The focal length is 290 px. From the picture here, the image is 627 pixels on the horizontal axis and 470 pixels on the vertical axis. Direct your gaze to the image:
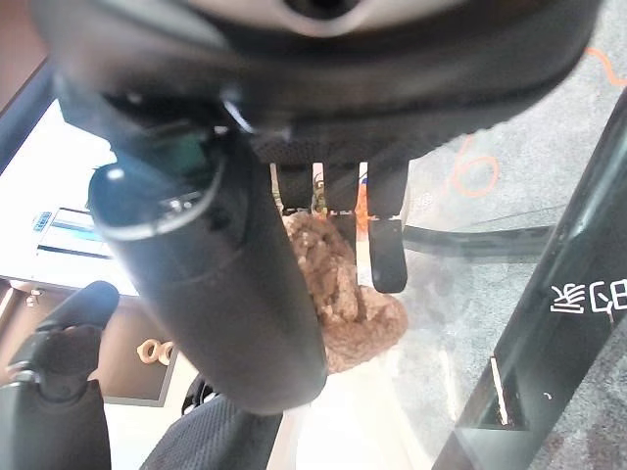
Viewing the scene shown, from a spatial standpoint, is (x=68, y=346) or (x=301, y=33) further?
(x=68, y=346)

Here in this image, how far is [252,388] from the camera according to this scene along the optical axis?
7.6cm

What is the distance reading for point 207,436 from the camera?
160mm

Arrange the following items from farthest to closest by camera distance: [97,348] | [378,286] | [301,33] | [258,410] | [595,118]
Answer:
[595,118] > [97,348] > [378,286] > [258,410] > [301,33]

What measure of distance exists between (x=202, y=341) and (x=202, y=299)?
1.2cm

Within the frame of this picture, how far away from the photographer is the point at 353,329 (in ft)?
0.343

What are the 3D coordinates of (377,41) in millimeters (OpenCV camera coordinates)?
(9, -29, 41)

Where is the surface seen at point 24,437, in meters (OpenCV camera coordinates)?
(-0.123, 0.082, 0.122)

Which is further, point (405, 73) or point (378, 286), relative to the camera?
point (378, 286)

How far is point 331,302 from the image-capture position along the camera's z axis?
0.333ft

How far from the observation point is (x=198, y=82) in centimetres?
4.5

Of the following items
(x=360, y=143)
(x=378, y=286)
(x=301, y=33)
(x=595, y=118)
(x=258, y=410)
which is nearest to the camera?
(x=301, y=33)

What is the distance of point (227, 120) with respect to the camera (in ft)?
0.168

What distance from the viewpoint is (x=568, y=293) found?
0.238 m

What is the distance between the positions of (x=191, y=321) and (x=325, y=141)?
0.154ft

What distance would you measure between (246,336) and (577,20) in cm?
7.9

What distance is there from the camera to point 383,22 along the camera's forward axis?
40 mm

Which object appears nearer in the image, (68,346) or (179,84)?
(179,84)

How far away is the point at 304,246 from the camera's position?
104 mm

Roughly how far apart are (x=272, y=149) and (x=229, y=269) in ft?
0.102

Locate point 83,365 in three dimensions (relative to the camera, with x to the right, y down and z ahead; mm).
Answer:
(-113, 59, 145)

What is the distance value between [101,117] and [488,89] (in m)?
0.065

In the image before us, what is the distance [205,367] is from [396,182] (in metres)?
0.093
